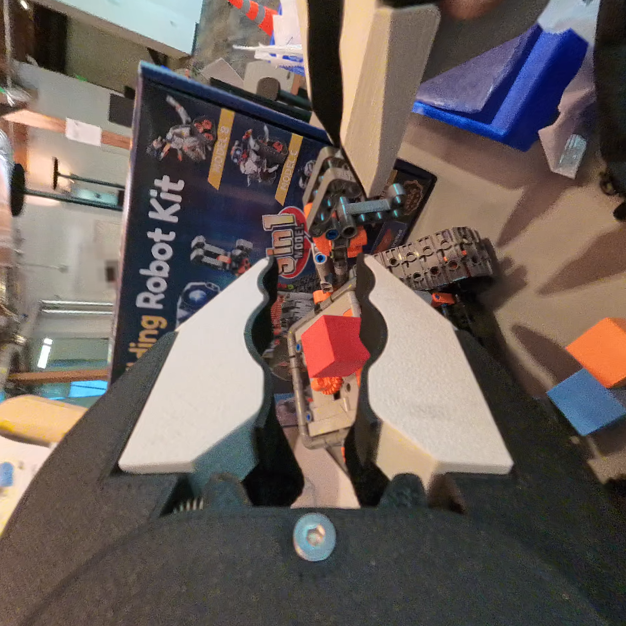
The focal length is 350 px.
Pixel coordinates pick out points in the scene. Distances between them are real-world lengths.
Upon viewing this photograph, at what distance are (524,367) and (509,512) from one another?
0.201 m

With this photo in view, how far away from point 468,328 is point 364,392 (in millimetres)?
171

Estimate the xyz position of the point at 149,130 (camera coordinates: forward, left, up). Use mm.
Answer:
(198, 94, 107)

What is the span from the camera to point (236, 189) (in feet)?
0.767

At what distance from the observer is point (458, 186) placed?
0.895 ft

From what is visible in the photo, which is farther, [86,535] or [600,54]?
[600,54]

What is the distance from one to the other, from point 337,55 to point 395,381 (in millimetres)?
120

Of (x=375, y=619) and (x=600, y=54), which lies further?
(x=600, y=54)

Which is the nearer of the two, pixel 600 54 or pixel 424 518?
pixel 424 518

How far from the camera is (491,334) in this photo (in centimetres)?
23.0

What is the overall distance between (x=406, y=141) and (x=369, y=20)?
10.94 inches

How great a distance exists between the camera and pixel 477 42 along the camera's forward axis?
92 millimetres

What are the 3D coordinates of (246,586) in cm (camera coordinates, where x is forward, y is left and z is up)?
(4.7, 0.8, -3.5)

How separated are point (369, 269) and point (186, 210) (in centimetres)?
16.2

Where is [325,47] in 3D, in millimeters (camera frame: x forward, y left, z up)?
(120, -5, 97)

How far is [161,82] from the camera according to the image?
0.612 feet

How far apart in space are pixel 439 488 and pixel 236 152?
0.722 ft

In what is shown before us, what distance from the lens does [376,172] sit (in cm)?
11.5

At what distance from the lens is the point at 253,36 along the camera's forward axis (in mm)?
3645

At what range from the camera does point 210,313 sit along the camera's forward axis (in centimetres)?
10.0

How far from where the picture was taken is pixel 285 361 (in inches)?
13.95
